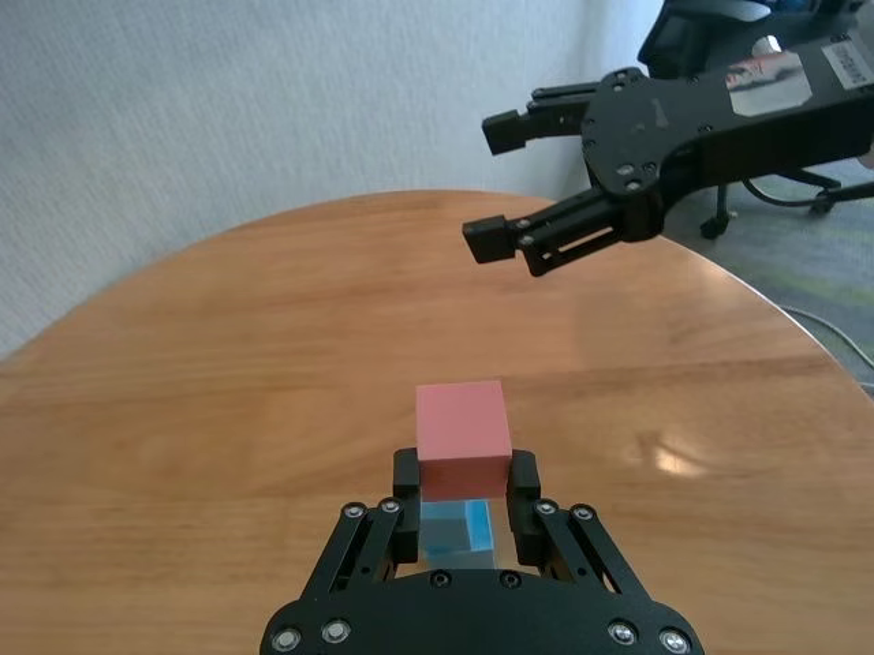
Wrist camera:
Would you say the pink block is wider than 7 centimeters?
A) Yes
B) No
B
